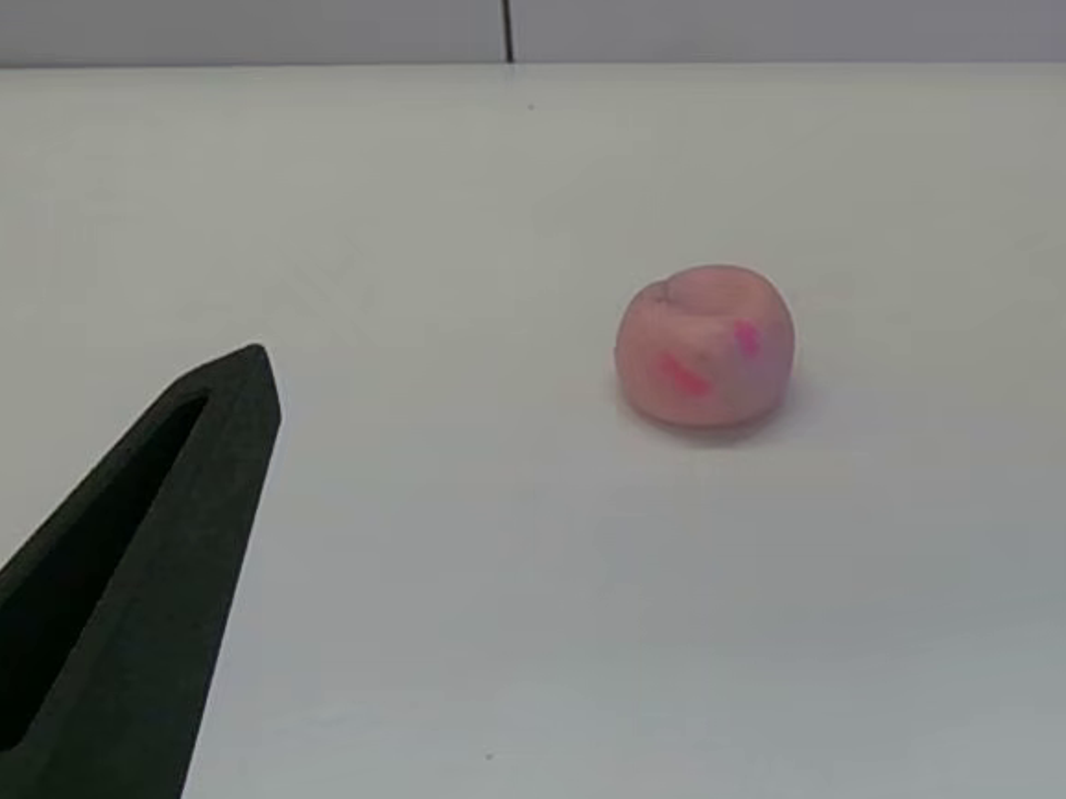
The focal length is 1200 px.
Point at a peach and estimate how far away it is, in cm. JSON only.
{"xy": [703, 344], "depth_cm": 39.2}
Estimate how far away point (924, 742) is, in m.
0.320
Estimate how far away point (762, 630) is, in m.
0.351
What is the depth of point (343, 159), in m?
0.589
